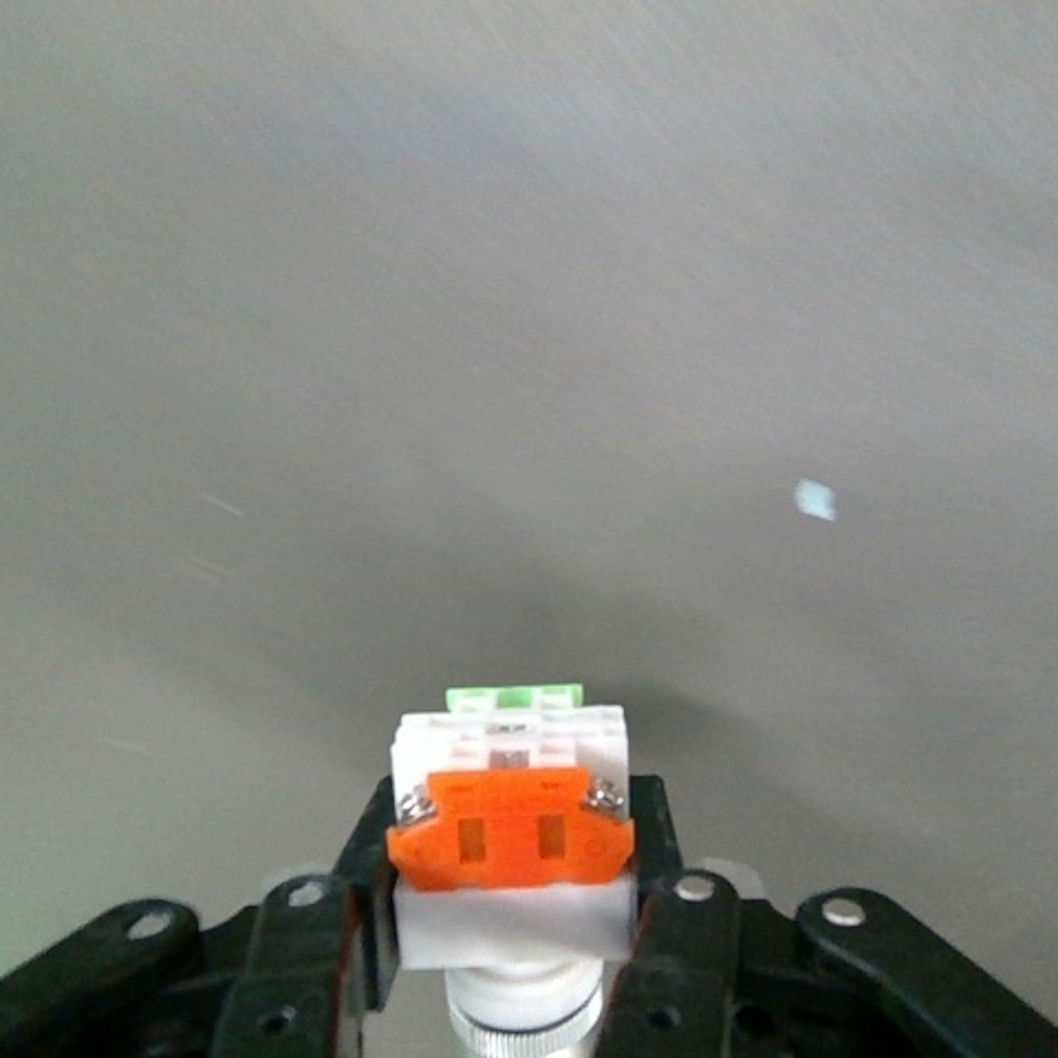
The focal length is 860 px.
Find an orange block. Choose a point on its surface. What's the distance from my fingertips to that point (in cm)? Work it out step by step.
Where the fingertips would meet: at (524, 861), depth ≈ 16.4 cm
Orange block: at (514, 827), depth ≈ 12.7 cm
Ahead = object depth − fingertip depth = 12.7 − 16.4 = -3.7 cm
Right of the fingertips ≈ 0.1 cm
Down from the fingertips ≈ -1.9 cm
Straight-line distance = √(ahead² + right² + down²) = √((-3.7)² + 0.1² + (-1.9)²) = 4.2 cm
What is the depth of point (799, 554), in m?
0.170
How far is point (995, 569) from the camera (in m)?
0.160
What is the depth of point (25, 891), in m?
0.278
